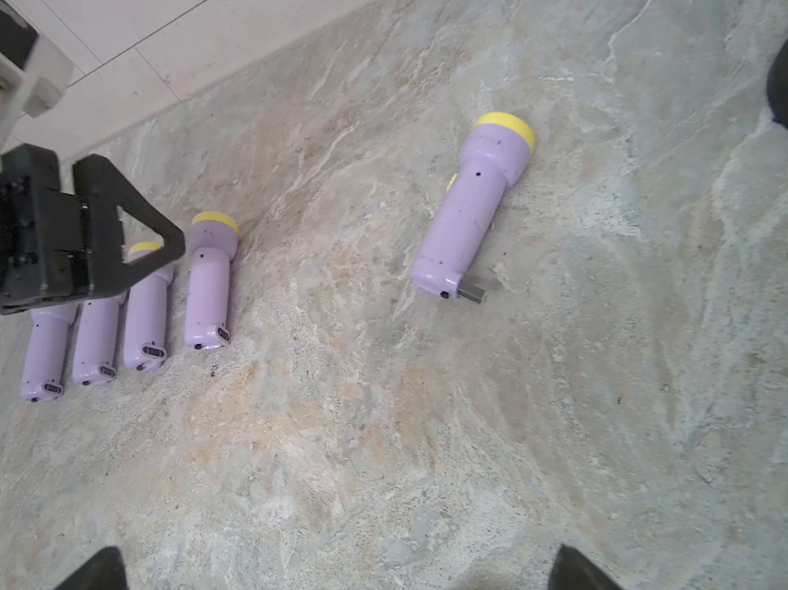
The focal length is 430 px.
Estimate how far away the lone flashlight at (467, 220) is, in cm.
29.0
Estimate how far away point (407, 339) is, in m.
0.33
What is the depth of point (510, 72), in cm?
36.9
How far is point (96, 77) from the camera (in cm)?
58.6
